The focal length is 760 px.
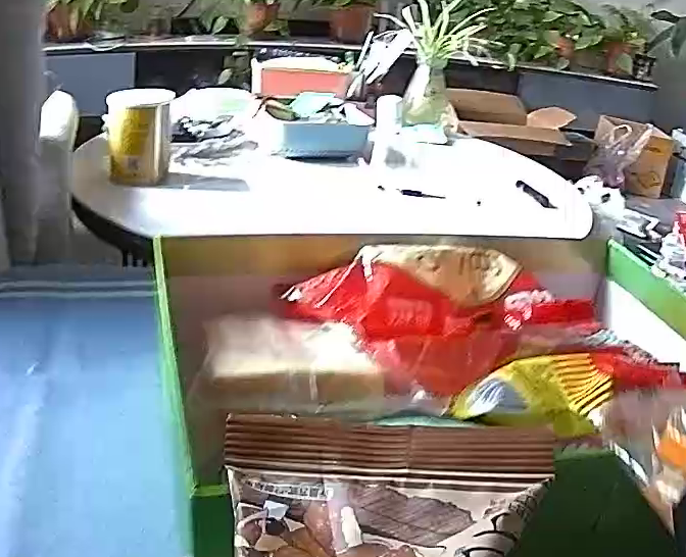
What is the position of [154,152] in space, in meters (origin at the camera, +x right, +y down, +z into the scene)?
(-0.240, -0.167, 0.963)

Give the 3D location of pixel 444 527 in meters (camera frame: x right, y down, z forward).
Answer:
(0.019, 0.047, 0.139)

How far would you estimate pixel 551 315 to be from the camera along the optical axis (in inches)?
13.49

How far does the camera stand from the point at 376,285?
333 millimetres

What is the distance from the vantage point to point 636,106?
2.82 metres

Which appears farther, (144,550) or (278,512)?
(144,550)

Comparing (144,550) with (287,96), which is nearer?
(144,550)

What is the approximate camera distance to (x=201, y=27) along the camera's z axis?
93.93 inches

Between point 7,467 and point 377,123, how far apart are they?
111.2 cm

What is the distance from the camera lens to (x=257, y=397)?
28.6 centimetres

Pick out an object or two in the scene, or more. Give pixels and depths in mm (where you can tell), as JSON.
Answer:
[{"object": "blue cloth-covered table", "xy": [15, 451], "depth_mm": 314}, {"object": "white round table", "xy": [341, 195], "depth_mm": 989}, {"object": "green box", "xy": [176, 369]}]

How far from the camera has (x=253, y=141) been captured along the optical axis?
1.14m

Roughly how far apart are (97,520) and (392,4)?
2581mm

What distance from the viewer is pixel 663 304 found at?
0.40 metres

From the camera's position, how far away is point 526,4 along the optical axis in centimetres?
262.7

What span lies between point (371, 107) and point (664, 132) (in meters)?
1.96

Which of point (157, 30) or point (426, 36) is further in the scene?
point (157, 30)

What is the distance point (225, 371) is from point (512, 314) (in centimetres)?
13.7
